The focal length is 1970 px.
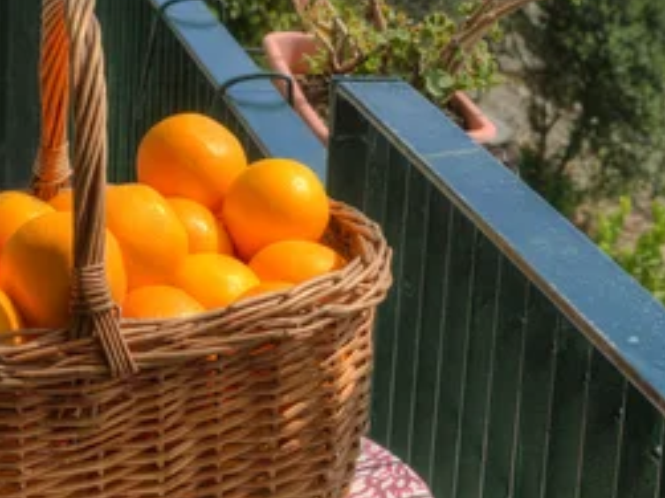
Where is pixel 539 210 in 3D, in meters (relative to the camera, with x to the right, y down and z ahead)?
(0.23, -0.04, 2.22)

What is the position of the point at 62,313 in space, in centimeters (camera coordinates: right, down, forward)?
(-25, 6, 184)

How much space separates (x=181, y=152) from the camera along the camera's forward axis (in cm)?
223

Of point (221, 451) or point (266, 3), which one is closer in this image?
point (221, 451)

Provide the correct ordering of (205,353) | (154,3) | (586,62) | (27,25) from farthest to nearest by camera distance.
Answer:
(586,62), (27,25), (154,3), (205,353)

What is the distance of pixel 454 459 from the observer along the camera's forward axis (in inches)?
94.7

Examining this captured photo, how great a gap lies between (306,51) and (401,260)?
5.97 ft

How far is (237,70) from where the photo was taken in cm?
321

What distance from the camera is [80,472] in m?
1.80

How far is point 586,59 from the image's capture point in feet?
136

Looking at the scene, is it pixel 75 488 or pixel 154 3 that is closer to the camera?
pixel 75 488

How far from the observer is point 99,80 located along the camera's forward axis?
6.07ft

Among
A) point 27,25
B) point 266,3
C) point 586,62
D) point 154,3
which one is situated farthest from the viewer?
point 586,62

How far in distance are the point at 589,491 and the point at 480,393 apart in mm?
352

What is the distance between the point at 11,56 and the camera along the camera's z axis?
593 cm

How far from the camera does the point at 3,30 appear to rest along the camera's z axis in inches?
244

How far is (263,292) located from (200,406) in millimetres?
122

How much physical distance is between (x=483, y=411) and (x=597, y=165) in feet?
134

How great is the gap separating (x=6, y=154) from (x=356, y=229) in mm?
4011

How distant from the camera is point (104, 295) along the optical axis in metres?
1.73

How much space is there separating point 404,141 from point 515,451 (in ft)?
1.52

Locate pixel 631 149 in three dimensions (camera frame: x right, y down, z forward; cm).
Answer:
(643, -213, 4207)
